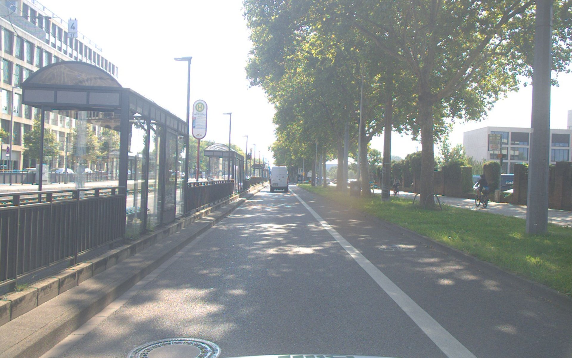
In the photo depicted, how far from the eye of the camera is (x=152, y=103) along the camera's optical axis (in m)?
9.77

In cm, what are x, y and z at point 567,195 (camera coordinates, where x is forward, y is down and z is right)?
(2602, 100, 1496)

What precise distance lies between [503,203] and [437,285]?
2591 centimetres

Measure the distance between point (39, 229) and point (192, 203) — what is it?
31.1 ft

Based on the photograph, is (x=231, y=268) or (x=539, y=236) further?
(x=539, y=236)

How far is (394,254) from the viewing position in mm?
9489

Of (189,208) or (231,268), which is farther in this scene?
(189,208)

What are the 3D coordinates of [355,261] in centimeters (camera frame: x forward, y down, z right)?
(873, 147, 117)

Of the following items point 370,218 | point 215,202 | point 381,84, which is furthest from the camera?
point 381,84

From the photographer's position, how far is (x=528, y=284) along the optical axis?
22.1 feet

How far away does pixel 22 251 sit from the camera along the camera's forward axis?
490 centimetres

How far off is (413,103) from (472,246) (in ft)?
101

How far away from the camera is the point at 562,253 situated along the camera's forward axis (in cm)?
917

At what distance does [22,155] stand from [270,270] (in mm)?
69866

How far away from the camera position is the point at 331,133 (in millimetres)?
57649

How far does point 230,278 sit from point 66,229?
2.39m

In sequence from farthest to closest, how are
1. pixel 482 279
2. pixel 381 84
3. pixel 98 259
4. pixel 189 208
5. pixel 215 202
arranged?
1. pixel 381 84
2. pixel 215 202
3. pixel 189 208
4. pixel 482 279
5. pixel 98 259

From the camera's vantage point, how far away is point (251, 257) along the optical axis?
29.5 feet

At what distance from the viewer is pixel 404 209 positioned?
780 inches

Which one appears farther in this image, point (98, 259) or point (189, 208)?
point (189, 208)

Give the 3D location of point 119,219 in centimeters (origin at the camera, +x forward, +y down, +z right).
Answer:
(788, 67, -281)

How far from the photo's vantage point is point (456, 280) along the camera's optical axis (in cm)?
720

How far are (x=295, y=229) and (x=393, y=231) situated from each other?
277 centimetres
